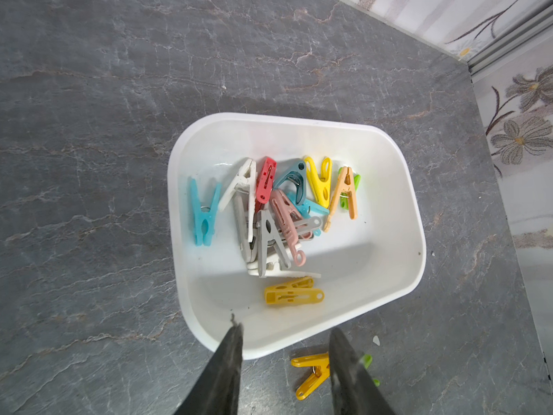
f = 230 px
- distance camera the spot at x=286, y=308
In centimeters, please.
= 21.5
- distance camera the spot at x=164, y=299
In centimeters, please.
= 19.3
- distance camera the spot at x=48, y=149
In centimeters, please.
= 18.0
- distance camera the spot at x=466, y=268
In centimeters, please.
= 37.7
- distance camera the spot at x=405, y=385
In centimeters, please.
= 27.9
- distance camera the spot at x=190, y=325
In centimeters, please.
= 14.0
